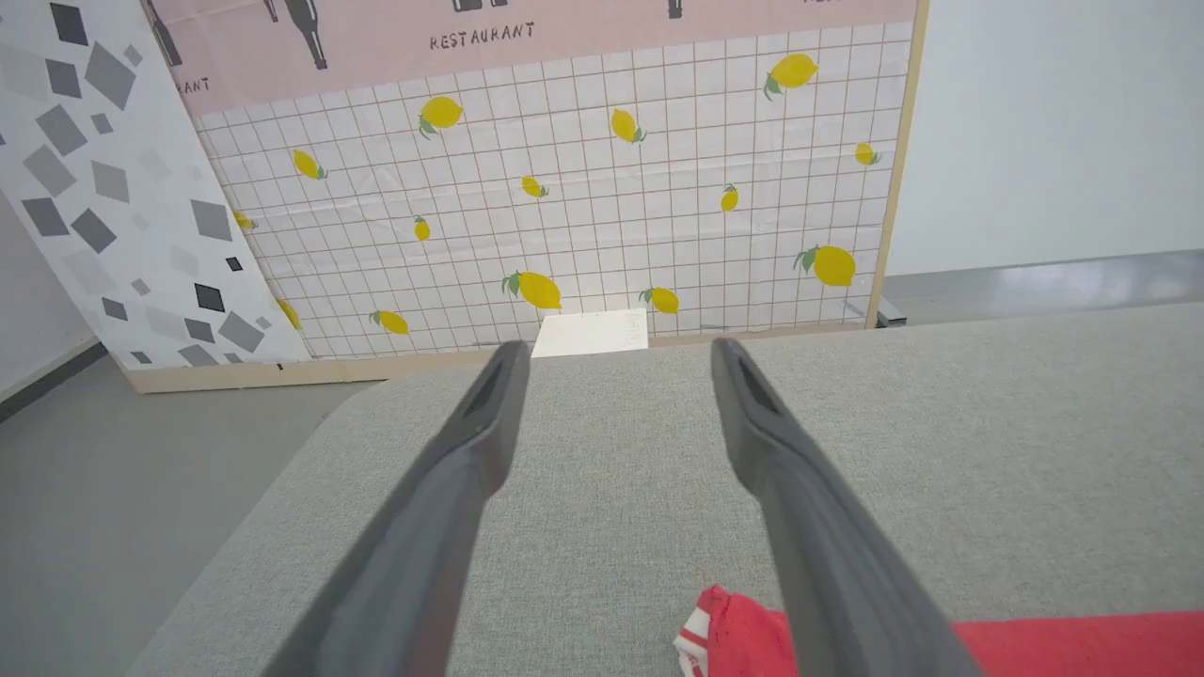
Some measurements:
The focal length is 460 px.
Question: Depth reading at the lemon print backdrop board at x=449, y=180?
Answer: 86.4cm

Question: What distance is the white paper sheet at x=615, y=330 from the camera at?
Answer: 92.0cm

